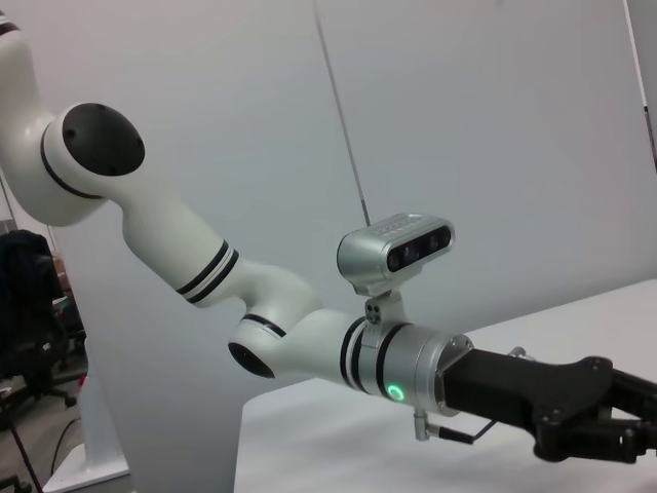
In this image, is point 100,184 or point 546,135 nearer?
point 100,184

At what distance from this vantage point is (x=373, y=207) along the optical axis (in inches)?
34.83

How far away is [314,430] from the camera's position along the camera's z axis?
0.724 meters

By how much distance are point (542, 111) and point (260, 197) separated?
42.3 cm

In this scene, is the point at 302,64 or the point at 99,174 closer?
the point at 99,174

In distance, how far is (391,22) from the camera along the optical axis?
0.846 meters

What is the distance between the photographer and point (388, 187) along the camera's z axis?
2.896 feet

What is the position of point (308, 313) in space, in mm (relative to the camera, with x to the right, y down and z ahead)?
(-25, 62, 579)

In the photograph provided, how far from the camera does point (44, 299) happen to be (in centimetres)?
279.8

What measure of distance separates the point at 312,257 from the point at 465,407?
46.2cm

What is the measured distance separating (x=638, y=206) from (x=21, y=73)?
83.9 centimetres

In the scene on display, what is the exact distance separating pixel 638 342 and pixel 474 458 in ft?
0.923

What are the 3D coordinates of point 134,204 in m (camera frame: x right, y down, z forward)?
(-0.170, -0.036, 0.528)

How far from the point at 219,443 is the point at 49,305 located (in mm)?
2233

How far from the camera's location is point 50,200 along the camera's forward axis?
521 millimetres

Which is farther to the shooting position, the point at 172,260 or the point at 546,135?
the point at 546,135

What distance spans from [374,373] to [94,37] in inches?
23.12

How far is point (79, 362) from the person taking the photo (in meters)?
3.306

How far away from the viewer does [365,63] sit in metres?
0.850

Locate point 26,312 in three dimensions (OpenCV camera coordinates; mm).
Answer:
(-1361, 285, 2763)

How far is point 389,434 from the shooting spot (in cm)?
66.6
